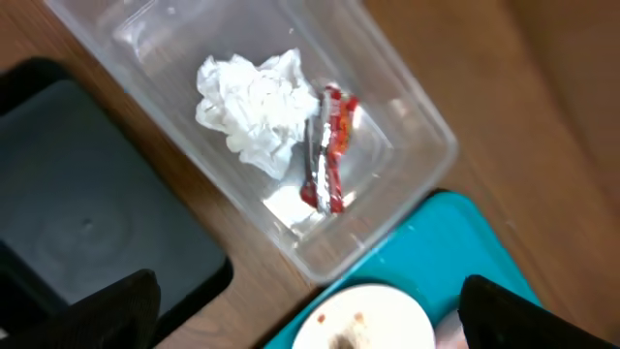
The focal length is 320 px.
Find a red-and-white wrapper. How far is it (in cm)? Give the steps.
Position in the image: (329, 148)
Endpoints: (318, 210), (335, 87)
Apparent span = √((335 − 318)² + (210 − 87)²) = 124 px
True span ≈ 13.4 cm
Distance from the camera = focal length × true span ÷ apparent span = 320 × 13.4 ÷ 124 = 34.6 cm
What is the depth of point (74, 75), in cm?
30.8
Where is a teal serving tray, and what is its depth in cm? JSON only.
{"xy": [455, 243], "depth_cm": 42.1}
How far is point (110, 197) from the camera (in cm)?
32.1
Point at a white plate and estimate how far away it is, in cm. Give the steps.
Position in the image: (363, 320)
Endpoints: (308, 316), (426, 316)
Apparent span = 426 − 308 = 118 px
True span ≈ 15.0 cm
Distance from the camera = focal length × true span ÷ apparent span = 320 × 15.0 ÷ 118 = 40.7 cm
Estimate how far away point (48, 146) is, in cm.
30.5
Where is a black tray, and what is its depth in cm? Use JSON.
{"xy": [88, 218], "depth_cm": 31.8}
